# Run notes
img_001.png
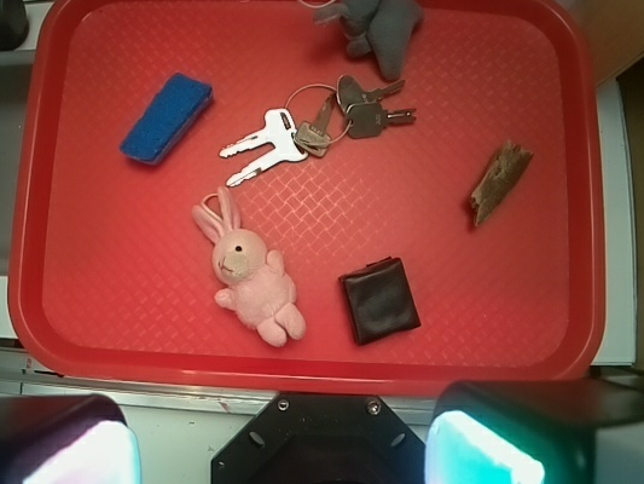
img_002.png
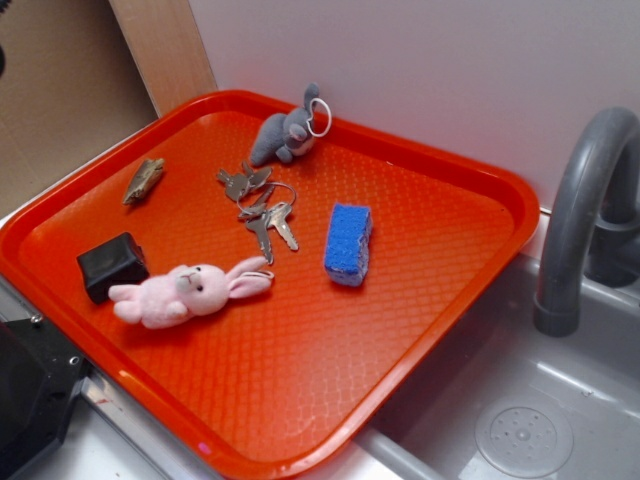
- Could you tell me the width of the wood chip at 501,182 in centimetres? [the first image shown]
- 2.4 centimetres.
